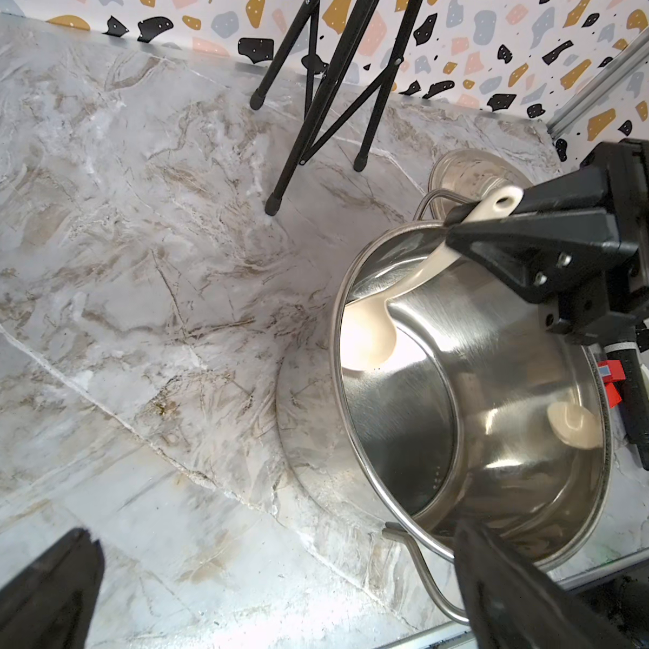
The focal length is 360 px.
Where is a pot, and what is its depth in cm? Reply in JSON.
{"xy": [419, 440], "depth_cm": 44.0}
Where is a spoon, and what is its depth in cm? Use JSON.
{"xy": [365, 314], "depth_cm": 34.1}
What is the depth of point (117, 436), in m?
0.346
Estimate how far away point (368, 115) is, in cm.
59.0
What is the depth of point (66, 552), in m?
0.082
